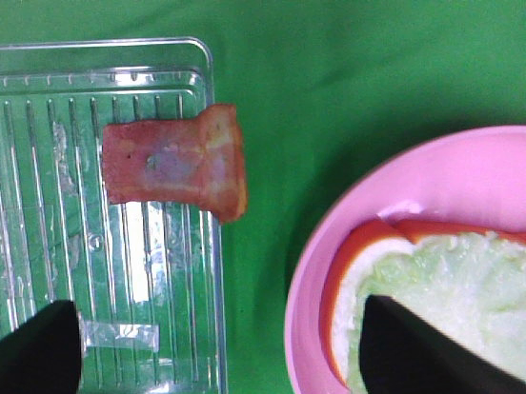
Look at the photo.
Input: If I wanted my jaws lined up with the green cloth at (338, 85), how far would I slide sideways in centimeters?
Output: 6.4 centimetres right
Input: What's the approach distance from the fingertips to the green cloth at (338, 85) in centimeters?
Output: 14.9 centimetres
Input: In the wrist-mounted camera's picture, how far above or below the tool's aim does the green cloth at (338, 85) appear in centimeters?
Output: 4.5 centimetres up
